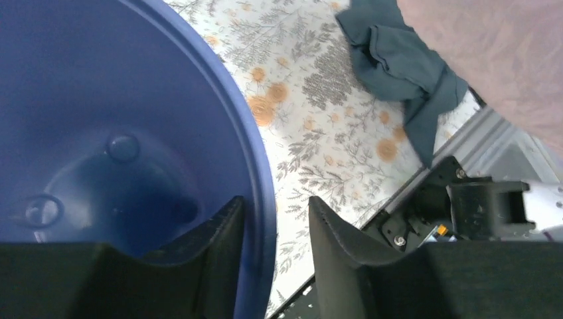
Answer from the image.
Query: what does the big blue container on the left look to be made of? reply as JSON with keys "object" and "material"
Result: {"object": "blue container", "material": "plastic"}
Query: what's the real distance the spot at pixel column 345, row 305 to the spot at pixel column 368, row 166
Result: 16.1 in
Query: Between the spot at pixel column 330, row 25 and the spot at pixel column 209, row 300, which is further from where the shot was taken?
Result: The spot at pixel column 330, row 25
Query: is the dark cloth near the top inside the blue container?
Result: No, it's outside it.
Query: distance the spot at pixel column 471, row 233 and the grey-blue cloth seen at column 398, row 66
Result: 10.1 in
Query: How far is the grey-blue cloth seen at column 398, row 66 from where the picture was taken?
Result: 17.2 in
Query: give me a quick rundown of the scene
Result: A large blue container fills the left side, with the dark gripper fingers at the bottom and one of them over its rim. It's on a pale surface with a speckled pattern and orange spots, and a crumpled dark grey-green cloth lies near the top right. There's pale pink material in the top right corner and some black equipment below it.
